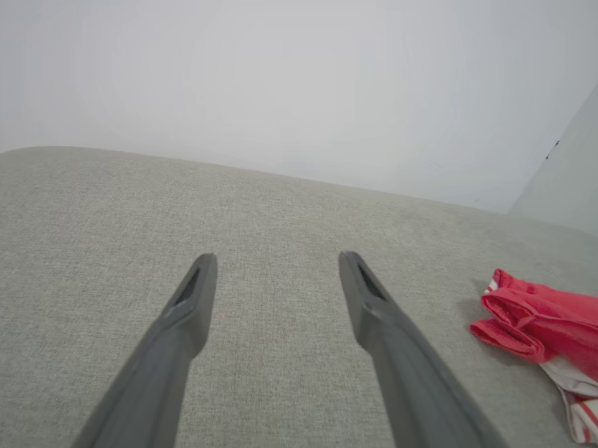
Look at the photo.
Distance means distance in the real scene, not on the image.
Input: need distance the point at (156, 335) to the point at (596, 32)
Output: 0.876 meters.
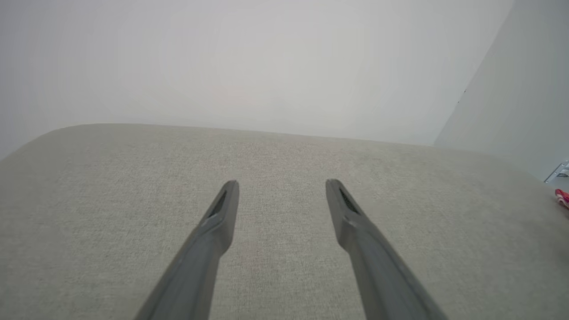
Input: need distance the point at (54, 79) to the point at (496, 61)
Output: 1.182 meters.
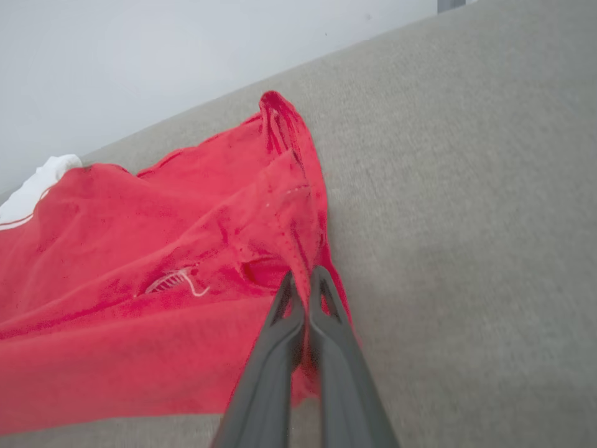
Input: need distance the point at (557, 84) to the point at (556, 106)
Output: 0.024 meters.
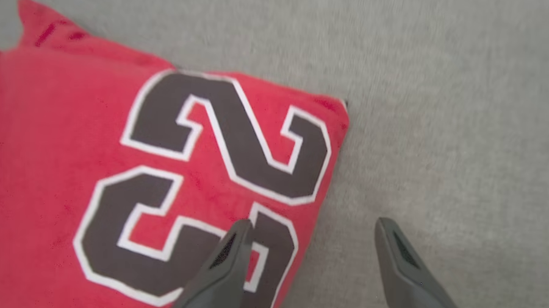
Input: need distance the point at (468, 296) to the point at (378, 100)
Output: 0.106 meters.
